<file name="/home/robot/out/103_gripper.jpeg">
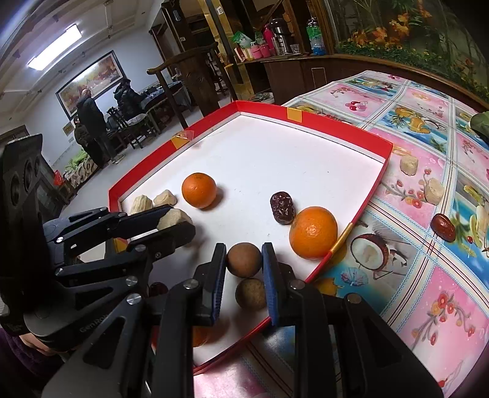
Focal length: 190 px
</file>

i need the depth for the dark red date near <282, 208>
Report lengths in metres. approx. 0.140 m
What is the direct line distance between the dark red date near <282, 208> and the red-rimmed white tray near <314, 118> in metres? approx. 0.137 m
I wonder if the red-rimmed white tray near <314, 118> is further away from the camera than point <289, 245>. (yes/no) yes
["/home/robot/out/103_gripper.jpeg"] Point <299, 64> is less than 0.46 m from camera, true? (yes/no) no
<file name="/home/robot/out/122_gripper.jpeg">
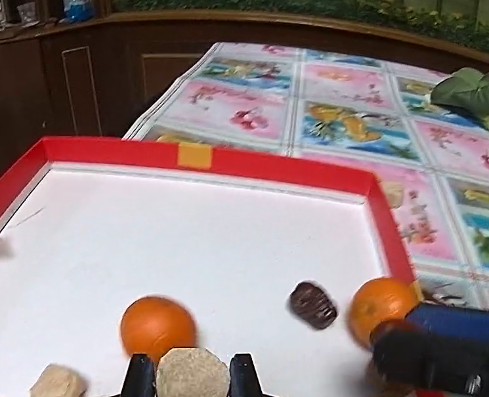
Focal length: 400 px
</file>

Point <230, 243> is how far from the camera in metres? approx. 0.246 m
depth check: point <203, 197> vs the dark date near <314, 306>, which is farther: point <203, 197>
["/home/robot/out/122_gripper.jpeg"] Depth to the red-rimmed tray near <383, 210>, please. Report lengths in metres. approx. 0.262 m
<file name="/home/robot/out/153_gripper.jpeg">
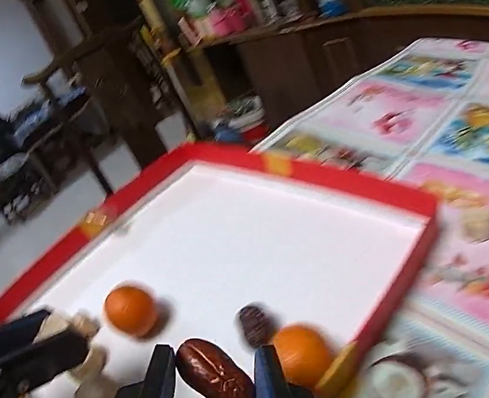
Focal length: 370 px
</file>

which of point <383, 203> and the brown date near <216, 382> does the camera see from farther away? point <383, 203>
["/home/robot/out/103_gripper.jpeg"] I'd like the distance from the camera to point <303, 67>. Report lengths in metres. approx. 1.057 m
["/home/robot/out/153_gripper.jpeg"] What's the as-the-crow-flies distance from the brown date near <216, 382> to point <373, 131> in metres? approx. 0.311 m
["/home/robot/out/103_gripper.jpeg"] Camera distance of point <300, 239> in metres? approx. 0.110 m
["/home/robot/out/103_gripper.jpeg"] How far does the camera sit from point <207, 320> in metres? approx. 0.062 m
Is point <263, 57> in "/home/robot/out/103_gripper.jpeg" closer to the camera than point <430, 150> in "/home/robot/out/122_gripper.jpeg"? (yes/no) no
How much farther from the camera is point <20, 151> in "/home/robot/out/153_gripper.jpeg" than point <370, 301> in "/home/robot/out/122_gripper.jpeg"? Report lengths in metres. 2.819 m
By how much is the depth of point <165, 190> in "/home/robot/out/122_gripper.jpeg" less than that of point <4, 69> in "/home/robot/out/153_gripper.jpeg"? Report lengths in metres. 3.559 m
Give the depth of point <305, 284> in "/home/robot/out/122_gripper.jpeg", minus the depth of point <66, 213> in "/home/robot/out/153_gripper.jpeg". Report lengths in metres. -2.479 m
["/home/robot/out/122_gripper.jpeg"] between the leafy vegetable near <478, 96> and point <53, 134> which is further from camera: point <53, 134>
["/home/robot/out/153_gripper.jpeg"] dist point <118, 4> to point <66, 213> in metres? approx. 2.803 m
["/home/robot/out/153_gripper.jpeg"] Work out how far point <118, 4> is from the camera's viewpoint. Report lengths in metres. approx. 3.871 m
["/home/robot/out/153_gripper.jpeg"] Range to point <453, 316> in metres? approx. 0.161 m
